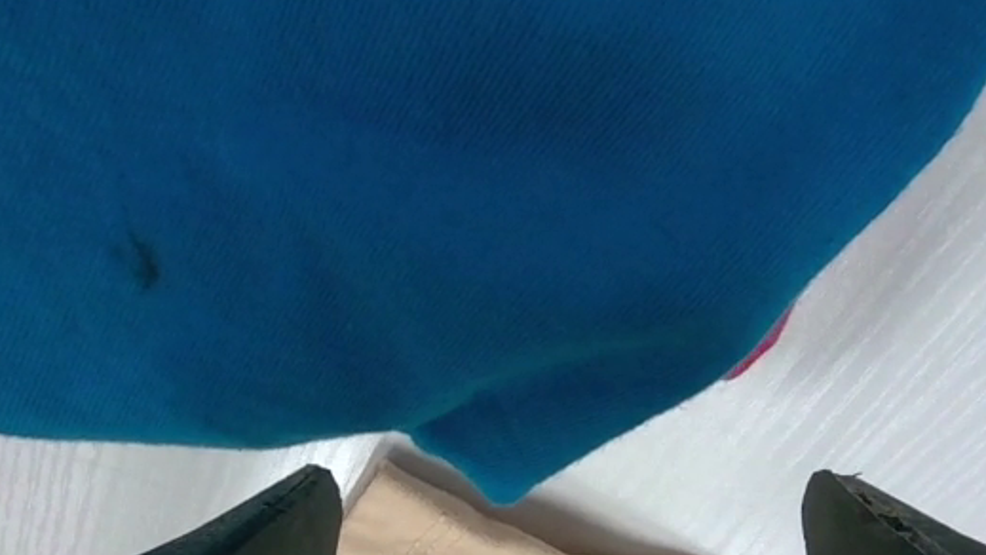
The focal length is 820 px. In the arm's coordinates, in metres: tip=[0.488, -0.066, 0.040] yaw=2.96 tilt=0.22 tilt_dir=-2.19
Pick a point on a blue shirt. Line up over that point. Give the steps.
Blue shirt: at (363, 154)
Going straight down, the gripper lands at: (571, 407)
Gap right in the image ≈ -0.023 m
Gap up in the image ≈ 0.075 m
Image right, in the arm's axes = (cos(yaw), sin(yaw)) = (cos(2.96), sin(2.96)) = (-0.984, 0.181)
Image up, in the arm's axes = (-sin(yaw), cos(yaw)) = (-0.181, -0.984)
Move = gap right × image right + gap up × image up = -0.023 × (-0.984, 0.181) + 0.075 × (-0.181, -0.984) = (0.009, -0.078) m
Target = tip + move = (0.488, -0.066) + (0.009, -0.078) = (0.497, -0.144) m
Length of the move = √(0.009² + (-0.078)²) = 0.079 m
Lined up to begin with (within 0.02 m)? 0.079 ≥ 0.02, so no
